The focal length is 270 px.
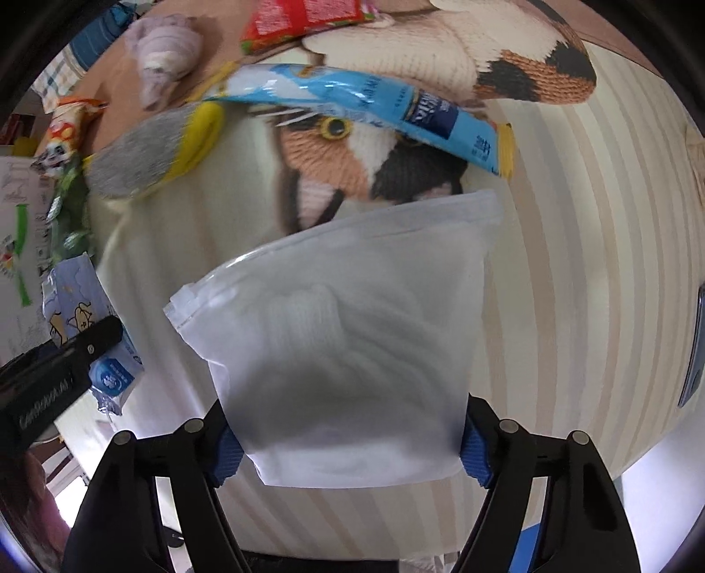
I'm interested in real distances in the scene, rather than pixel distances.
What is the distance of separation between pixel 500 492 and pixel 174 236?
0.508 feet

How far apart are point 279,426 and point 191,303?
4.9 centimetres

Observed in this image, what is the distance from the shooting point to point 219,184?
10.0cm

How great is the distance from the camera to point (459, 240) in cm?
7.9

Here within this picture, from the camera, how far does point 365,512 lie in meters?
0.140

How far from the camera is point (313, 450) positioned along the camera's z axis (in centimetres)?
8.1

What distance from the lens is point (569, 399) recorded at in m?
0.108

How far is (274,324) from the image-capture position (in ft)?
0.267

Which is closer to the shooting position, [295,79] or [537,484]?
[295,79]

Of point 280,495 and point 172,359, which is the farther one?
point 280,495

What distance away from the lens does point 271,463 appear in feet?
0.271

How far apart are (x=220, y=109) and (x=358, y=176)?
0.073m

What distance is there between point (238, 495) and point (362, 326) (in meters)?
0.170

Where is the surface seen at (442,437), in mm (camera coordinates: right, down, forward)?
(32, 49, 83)

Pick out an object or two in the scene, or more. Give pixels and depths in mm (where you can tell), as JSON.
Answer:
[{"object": "cat-pattern cushion", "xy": [441, 53]}, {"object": "light blue packet", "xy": [375, 102], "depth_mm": 77}]

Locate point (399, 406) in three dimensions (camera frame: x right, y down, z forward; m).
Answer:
(0.016, 0.035, 0.083)

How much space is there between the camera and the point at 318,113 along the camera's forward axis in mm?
89
